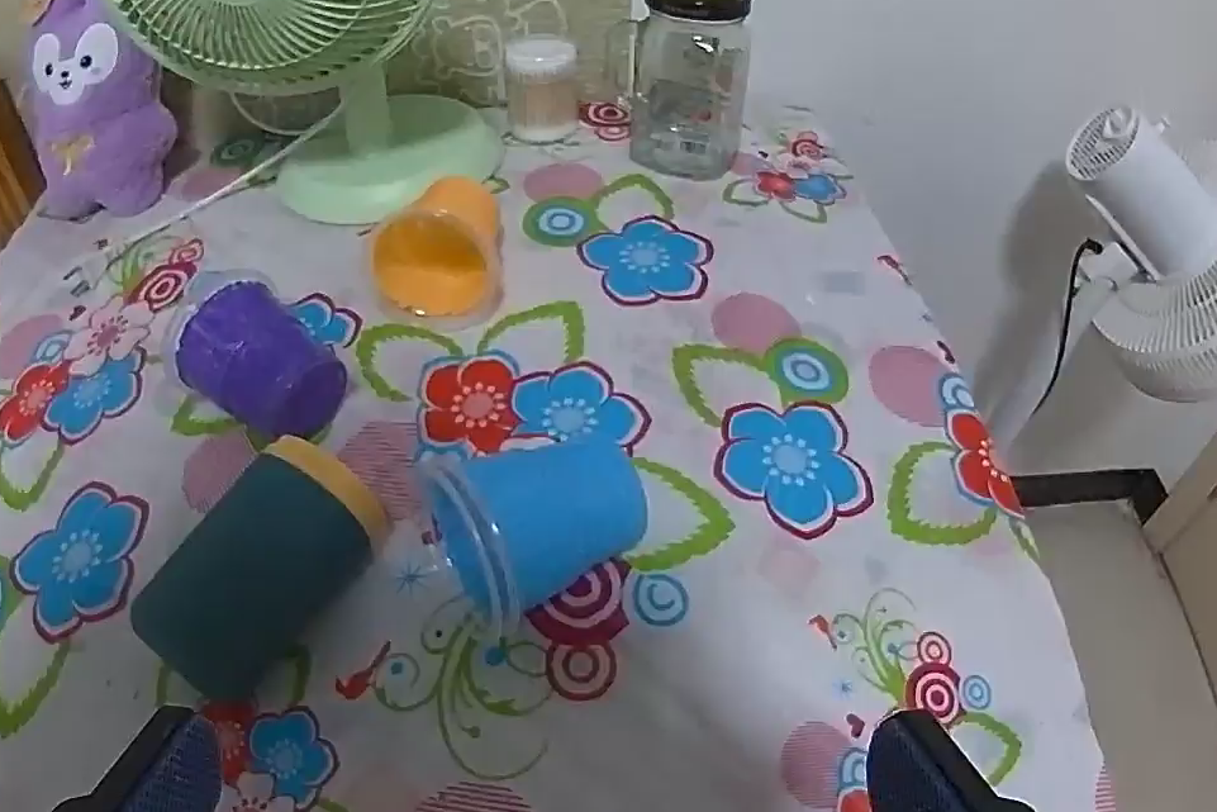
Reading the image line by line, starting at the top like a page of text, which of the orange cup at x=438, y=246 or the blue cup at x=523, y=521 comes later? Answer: the blue cup
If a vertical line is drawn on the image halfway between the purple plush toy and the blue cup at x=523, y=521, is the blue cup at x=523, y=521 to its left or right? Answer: right
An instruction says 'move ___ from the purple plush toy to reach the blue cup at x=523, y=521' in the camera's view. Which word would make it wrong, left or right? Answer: left
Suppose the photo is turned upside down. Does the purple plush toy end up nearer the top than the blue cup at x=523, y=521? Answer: no
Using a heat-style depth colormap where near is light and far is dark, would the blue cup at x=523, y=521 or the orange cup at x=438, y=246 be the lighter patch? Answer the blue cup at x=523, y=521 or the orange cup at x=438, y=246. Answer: the blue cup
